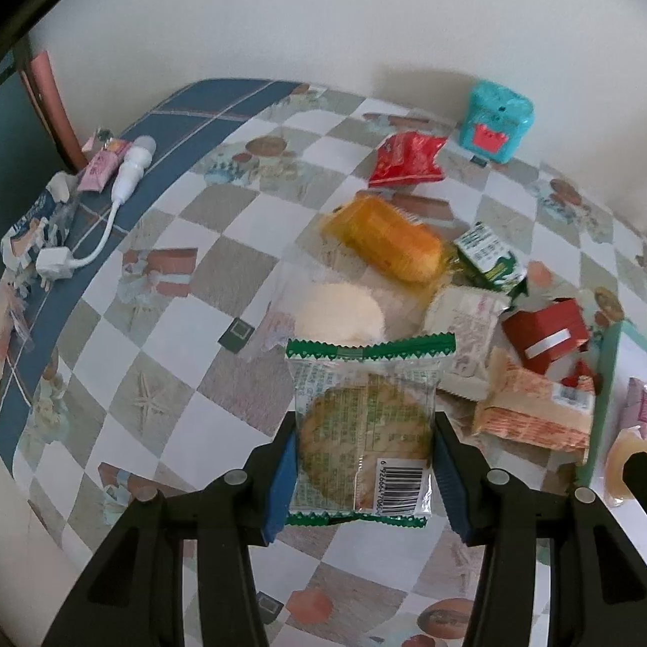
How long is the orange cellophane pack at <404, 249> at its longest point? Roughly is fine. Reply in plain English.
9 cm end to end.
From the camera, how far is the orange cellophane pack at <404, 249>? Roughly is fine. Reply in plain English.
Its depth is about 21 cm.
